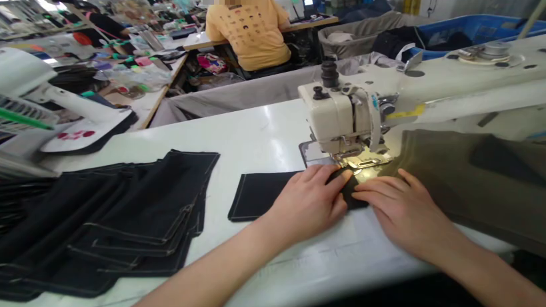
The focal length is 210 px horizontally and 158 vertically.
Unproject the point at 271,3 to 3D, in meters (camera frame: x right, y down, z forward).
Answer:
(-0.023, -1.191, 1.072)

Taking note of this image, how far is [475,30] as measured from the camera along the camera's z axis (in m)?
0.890

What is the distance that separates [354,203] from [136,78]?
1115 mm

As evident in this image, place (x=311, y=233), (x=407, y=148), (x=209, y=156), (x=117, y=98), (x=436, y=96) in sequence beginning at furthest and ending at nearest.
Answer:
(x=117, y=98)
(x=209, y=156)
(x=407, y=148)
(x=311, y=233)
(x=436, y=96)

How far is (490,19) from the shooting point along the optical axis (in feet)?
2.612

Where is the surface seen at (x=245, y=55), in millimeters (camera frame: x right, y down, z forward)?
(-186, -852, 1284)

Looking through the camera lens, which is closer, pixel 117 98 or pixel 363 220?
pixel 363 220

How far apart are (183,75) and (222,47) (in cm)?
64.7

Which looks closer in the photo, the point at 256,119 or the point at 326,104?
the point at 326,104

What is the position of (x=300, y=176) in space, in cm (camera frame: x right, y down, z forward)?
(4.4, 4.7, 33.7)

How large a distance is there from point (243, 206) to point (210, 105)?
2.380ft

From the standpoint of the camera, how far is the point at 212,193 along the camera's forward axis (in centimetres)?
42.1

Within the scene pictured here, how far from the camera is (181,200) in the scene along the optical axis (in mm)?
413

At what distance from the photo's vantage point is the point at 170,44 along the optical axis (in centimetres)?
190.2

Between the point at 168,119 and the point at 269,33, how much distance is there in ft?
2.992

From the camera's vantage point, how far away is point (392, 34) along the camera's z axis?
0.847m

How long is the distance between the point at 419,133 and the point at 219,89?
0.809 m

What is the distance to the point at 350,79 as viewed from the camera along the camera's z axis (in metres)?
0.215

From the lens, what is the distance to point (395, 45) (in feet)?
2.574

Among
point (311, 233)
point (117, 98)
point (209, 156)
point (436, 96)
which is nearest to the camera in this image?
point (436, 96)

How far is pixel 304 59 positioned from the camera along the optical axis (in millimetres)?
1716

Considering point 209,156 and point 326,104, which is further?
point 209,156

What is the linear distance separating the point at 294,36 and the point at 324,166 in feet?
5.776
